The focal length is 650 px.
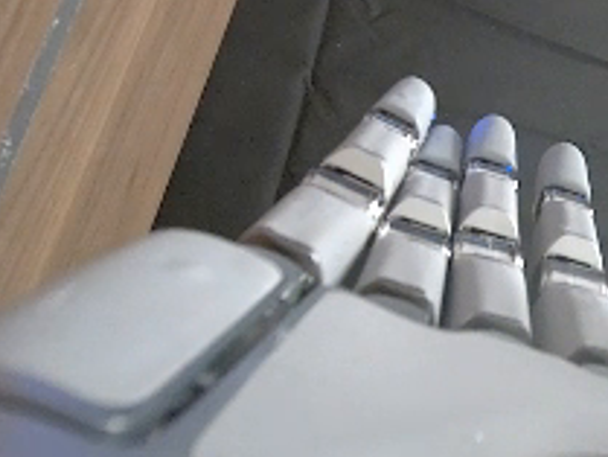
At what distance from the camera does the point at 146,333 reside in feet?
0.236

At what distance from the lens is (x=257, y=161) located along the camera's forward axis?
62.9 cm

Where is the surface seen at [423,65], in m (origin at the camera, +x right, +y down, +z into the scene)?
(0.113, -0.147, 0.630)

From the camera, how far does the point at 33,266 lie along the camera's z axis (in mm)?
439

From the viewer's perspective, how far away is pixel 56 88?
39.1 cm

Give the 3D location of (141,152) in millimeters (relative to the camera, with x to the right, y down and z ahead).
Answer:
(-105, -52, 539)

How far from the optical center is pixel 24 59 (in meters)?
0.356

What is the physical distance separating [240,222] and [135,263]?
21.51 inches

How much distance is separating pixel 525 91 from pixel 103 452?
0.624 metres

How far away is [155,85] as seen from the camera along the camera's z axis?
0.520 m

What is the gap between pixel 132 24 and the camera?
450mm

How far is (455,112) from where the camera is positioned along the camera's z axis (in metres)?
0.625

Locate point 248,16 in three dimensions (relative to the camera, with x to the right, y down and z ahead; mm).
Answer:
(-43, -179, 640)

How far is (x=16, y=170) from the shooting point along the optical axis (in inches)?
15.11
